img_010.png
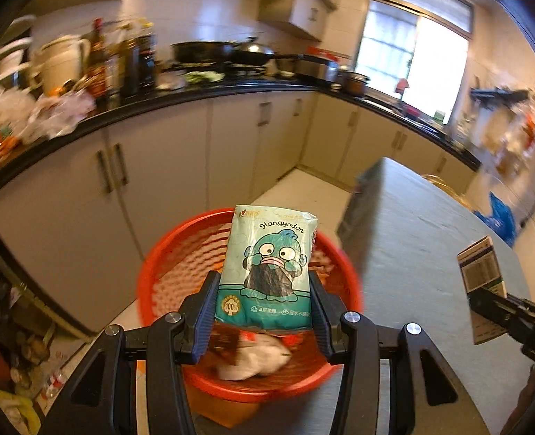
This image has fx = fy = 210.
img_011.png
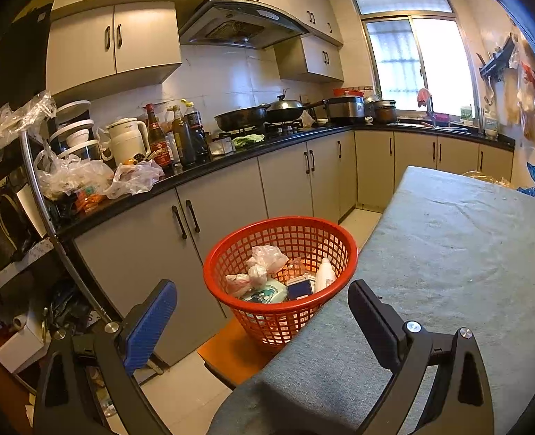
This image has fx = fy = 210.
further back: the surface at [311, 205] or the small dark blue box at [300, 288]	The surface at [311, 205].
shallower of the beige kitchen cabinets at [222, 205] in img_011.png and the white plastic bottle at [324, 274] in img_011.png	The white plastic bottle.
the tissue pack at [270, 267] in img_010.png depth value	4.2 inches.
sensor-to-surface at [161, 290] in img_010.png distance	7.1 inches.
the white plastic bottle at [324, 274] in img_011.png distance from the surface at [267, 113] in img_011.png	50.9 inches.
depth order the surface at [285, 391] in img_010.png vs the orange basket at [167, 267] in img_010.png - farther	The orange basket at [167, 267] in img_010.png.
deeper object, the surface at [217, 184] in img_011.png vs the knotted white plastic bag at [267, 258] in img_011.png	The surface at [217, 184] in img_011.png.
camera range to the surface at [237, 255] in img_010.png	4.4 inches.
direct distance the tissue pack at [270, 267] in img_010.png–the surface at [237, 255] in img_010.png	0.7 inches.
